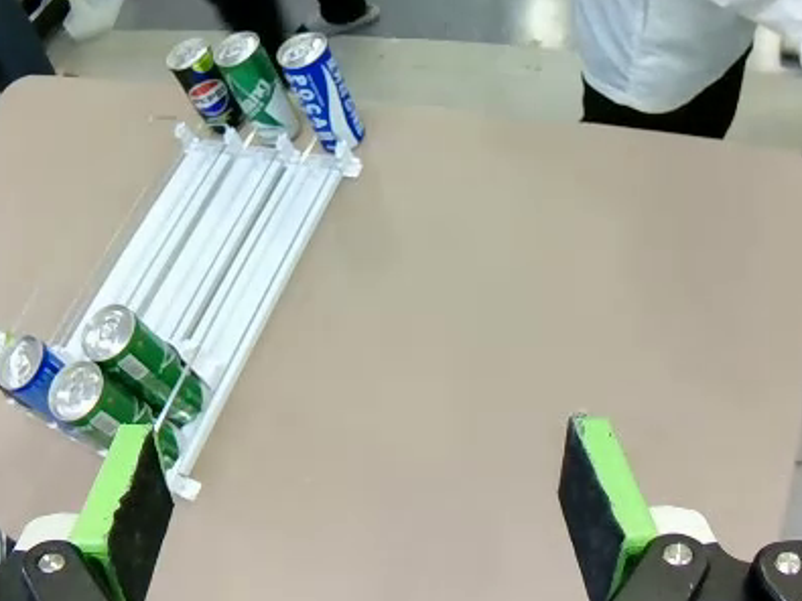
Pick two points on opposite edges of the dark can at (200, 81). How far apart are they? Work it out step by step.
Physical span ≈ 10.8 cm
Edges: (181, 42), (223, 126)
Span in the image = √((223 - 181)² + (126 - 42)²) = 94 px
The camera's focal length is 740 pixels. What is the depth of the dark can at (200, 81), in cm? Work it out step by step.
Distance from the camera = focal length · physical span / span in the image = 740 · 10.8 / 94 = 85.0 cm
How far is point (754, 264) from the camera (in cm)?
57.8
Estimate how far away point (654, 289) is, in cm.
59.3
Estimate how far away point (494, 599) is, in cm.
47.7
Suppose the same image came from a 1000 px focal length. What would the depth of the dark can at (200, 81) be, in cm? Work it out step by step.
Distance from the camera = focal length · physical span / span in the image = 1000 · 10.8 / 94 = 114.9 cm
